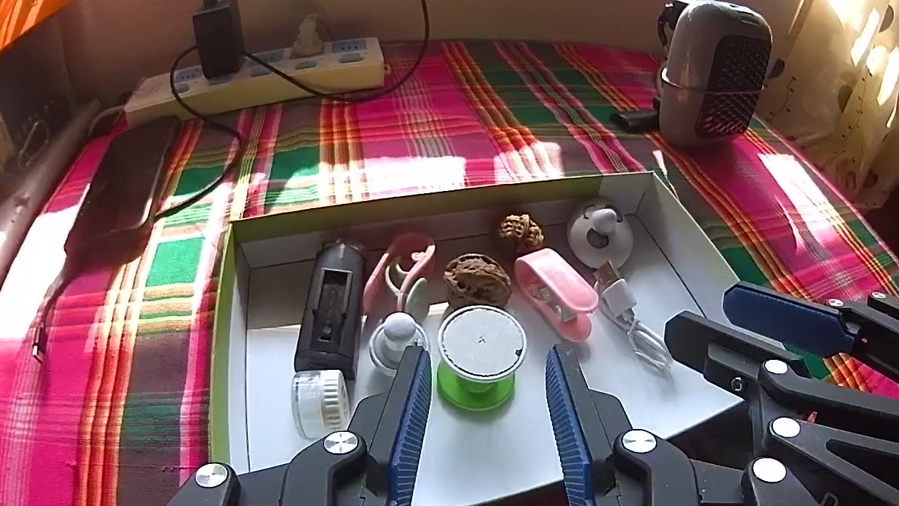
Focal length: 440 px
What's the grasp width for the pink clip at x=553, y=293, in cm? It's about 2.7cm across.
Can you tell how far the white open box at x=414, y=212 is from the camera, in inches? Its depth is about 8.7in.
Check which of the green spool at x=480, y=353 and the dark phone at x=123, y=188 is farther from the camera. The dark phone is deeper.
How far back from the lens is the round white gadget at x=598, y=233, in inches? Its depth is about 9.1in.
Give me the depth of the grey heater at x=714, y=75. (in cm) Close to 29.8cm.
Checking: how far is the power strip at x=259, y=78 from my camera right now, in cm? The power strip at x=259, y=78 sits about 32.8cm away.
